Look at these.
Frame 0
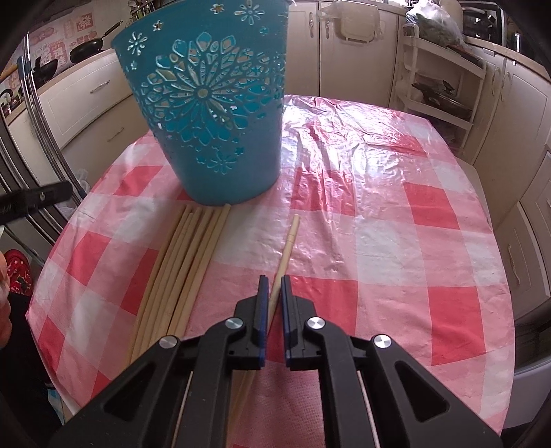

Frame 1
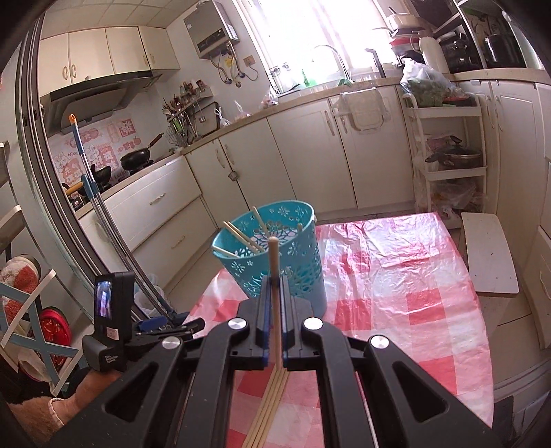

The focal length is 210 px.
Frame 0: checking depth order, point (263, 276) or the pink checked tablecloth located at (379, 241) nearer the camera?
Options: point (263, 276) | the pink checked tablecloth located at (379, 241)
point (263, 276)
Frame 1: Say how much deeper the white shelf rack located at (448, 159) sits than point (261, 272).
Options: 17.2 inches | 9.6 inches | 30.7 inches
17.2 inches
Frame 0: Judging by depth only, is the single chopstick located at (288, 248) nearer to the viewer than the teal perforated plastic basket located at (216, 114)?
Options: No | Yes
No
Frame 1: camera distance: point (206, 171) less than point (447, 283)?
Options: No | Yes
No
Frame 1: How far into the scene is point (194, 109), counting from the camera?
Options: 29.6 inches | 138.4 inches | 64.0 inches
64.0 inches
